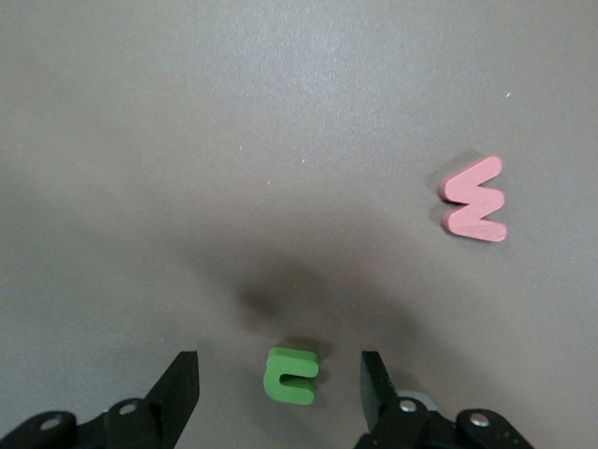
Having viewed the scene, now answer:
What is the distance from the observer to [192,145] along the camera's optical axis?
155 millimetres

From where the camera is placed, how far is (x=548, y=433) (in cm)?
17.4

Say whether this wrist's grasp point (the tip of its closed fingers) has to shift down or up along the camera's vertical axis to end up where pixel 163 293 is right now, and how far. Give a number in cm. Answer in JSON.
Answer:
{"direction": "up", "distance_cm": 3.2}

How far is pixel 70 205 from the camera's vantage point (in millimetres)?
162

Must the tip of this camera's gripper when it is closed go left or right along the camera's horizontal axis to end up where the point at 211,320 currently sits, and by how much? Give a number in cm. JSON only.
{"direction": "left", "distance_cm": 3.2}

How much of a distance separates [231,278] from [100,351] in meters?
0.076

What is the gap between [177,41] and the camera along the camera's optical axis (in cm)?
14.8

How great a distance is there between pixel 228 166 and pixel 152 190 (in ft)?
0.117

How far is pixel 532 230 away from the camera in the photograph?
15.6 cm

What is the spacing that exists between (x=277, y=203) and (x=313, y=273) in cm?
3.5

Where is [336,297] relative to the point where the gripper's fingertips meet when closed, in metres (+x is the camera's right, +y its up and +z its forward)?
(0.026, 0.031, 0.001)

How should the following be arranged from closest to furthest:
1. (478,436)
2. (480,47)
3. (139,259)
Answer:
(478,436)
(480,47)
(139,259)

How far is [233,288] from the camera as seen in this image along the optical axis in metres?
0.166

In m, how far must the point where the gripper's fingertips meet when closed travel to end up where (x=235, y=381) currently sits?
0.027

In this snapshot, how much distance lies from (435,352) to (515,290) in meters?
0.045

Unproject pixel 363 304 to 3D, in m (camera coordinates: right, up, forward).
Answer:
(0.028, -0.035, 0.165)

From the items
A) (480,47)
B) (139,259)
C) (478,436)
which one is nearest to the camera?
(478,436)

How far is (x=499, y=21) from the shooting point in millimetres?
142

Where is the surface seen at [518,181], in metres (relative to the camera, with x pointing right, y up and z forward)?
(0.092, 0.020, 0.153)

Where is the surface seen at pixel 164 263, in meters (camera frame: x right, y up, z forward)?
(-0.063, -0.016, 0.165)

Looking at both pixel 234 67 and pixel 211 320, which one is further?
pixel 211 320

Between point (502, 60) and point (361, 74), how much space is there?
57 mm

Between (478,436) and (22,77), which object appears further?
(22,77)

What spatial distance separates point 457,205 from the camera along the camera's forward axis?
15.5 centimetres

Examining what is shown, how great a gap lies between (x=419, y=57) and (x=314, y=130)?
5.1 centimetres

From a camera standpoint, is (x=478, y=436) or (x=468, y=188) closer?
(x=478, y=436)

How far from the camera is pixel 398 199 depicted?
0.512 ft
